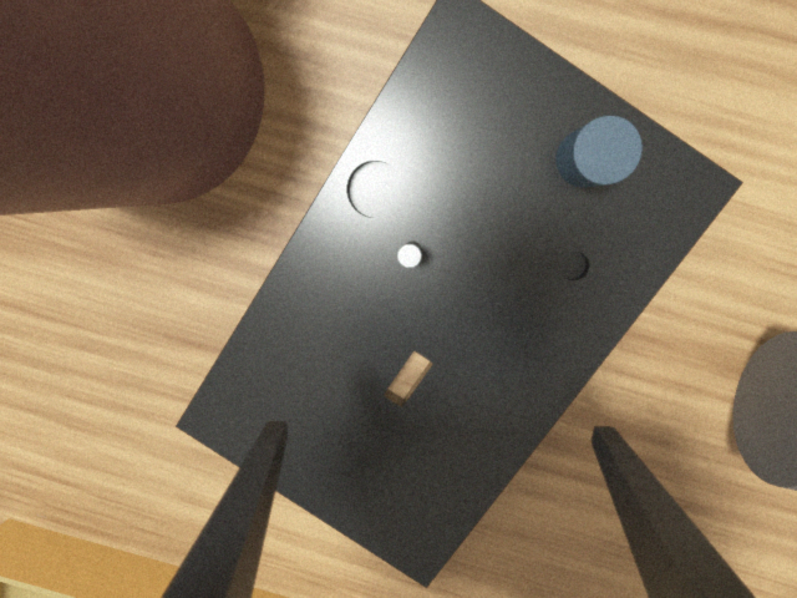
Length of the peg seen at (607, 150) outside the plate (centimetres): 2.1
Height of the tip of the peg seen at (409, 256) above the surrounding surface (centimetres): 1.9
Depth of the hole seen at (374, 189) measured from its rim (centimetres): 0.7
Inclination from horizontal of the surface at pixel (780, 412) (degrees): 90
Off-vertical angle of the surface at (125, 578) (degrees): 0
